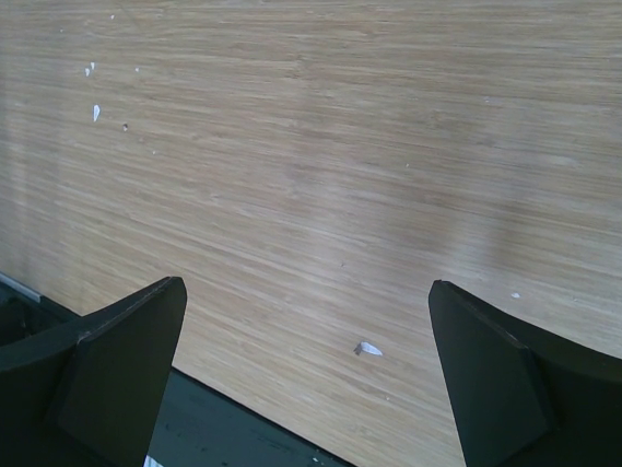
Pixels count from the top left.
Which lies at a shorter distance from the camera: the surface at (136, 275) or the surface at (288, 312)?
the surface at (288, 312)

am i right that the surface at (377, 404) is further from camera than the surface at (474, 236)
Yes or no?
yes

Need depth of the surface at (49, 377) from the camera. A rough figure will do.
about 73 millimeters

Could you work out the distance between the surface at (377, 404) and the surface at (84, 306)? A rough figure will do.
about 342 millimeters

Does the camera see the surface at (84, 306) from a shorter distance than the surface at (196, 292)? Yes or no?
no

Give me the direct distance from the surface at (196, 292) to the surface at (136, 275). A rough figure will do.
about 81 millimeters

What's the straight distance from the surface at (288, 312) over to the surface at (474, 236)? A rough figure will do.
about 151 millimeters

